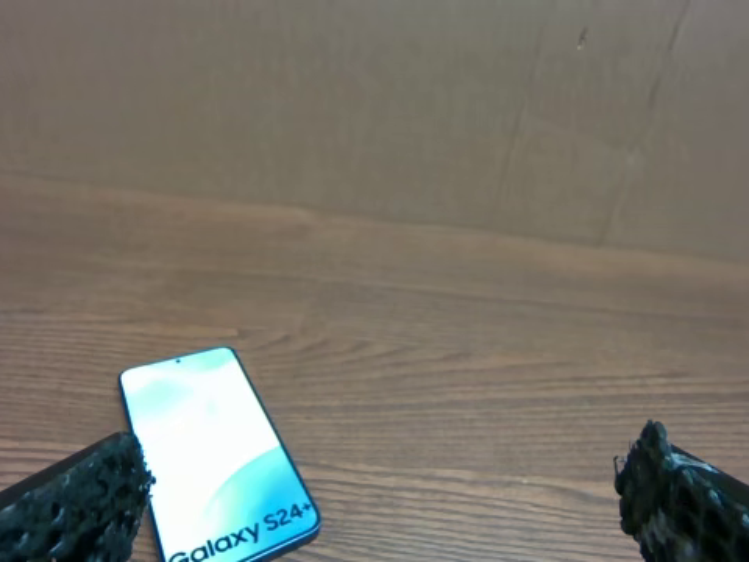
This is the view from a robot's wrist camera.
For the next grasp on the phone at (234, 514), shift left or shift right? Left
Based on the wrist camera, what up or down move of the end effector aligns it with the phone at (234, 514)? Down by 14.3 centimetres
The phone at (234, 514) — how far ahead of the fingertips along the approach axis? 10.4 centimetres
